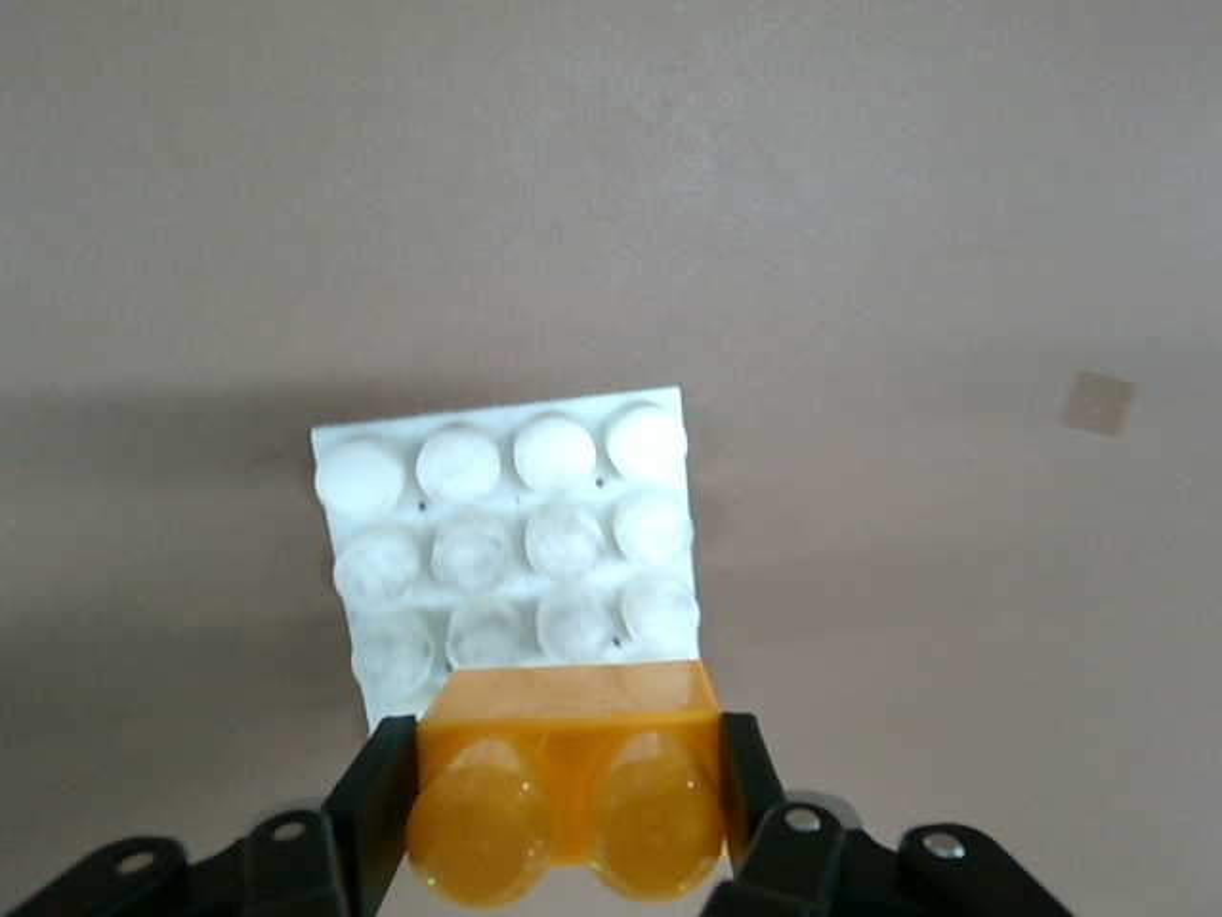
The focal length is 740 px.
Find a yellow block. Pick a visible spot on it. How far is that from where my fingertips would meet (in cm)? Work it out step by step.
Where the fingertips would meet: pixel (570, 746), depth ~ 16.4 cm
Yellow block: pixel (569, 765), depth ~ 14.8 cm
Forward = object depth - fingertip depth = 14.8 - 16.4 = -1.6 cm
Right of the fingertips ~ 0.1 cm
Down from the fingertips ~ -0.2 cm
Total distance = sqrt(forward**2 + right**2 + down**2) = sqrt((-1.6)**2 + 0.1**2 + (-0.2)**2) = 1.6 cm
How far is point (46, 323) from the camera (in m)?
0.231
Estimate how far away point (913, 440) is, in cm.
29.3
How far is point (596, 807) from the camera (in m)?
0.137
